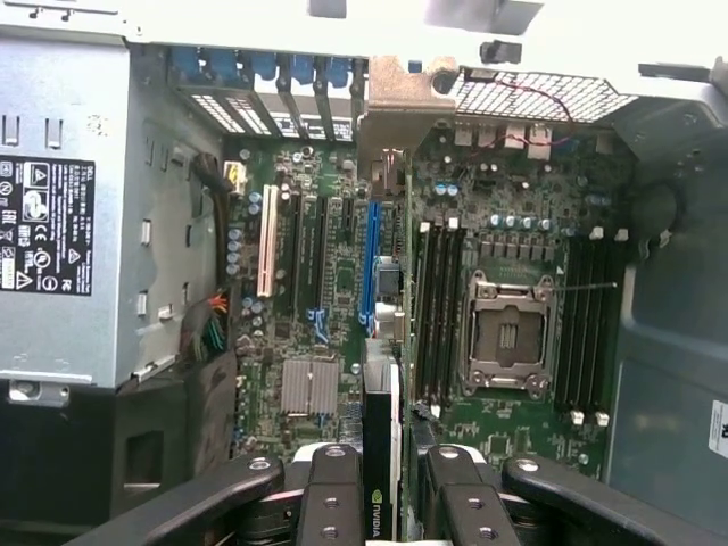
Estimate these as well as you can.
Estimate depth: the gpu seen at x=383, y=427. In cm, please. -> 12.2 cm
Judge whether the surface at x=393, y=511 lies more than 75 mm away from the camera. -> yes
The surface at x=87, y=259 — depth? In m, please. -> 0.212 m
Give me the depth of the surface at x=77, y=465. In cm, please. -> 21.6 cm
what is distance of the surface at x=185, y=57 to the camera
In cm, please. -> 23.4 cm
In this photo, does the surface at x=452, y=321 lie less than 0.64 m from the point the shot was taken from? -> yes
